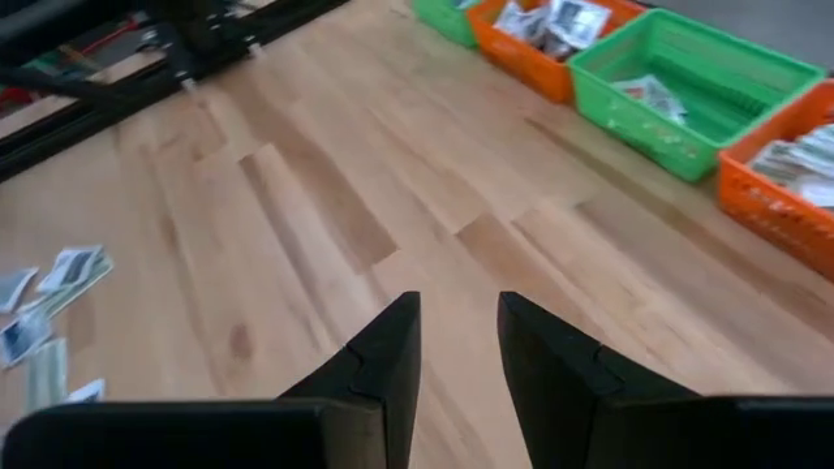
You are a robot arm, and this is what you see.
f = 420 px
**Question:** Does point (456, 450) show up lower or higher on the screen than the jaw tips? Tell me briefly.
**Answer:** Point (456, 450) is lower in the photo.

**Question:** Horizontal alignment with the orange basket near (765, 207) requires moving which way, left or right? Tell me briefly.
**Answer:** The answer is right.

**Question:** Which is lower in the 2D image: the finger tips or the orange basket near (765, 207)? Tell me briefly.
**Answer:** The finger tips are lower in the 2D image.

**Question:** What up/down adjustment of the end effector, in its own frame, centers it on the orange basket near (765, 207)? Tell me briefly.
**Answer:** Shift 2.7 centimetres down.

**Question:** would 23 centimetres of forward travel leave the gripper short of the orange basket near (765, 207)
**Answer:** no

